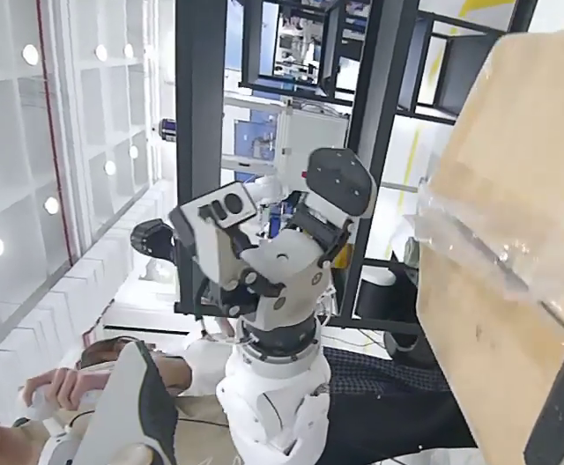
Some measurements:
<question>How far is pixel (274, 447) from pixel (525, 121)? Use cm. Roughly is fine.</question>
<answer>37 cm</answer>
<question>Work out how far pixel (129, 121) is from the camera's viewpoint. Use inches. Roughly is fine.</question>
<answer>241 in</answer>
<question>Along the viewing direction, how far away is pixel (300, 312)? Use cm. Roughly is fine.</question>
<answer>33 cm</answer>
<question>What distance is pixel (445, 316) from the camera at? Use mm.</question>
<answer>322 mm</answer>
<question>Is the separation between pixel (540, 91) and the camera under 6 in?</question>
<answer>No</answer>
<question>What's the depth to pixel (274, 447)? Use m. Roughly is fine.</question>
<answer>0.41 m</answer>
